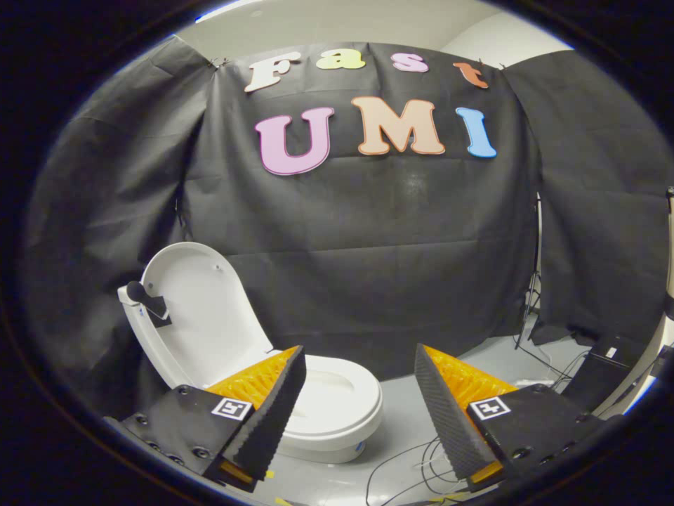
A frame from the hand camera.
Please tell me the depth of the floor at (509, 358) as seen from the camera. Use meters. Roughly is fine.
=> 0.75
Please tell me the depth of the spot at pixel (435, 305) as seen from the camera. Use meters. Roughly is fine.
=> 0.80
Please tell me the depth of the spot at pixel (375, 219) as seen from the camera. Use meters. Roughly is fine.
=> 0.76
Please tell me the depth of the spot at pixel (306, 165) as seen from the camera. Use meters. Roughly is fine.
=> 0.75
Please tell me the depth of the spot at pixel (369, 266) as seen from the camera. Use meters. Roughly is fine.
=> 0.78
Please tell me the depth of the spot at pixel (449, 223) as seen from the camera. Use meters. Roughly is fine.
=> 0.76
